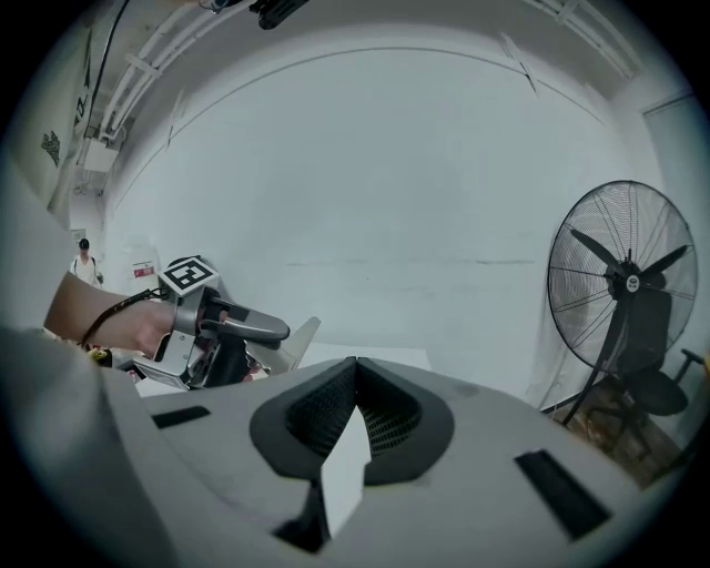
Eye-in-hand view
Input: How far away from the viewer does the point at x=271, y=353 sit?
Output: about 0.197 m
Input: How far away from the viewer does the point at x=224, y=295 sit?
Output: about 0.754 m
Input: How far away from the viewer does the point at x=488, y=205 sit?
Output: about 0.503 m
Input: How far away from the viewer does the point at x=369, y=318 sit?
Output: about 0.651 m
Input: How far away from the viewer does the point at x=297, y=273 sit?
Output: about 0.663 m
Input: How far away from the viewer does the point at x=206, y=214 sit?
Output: about 0.684 m
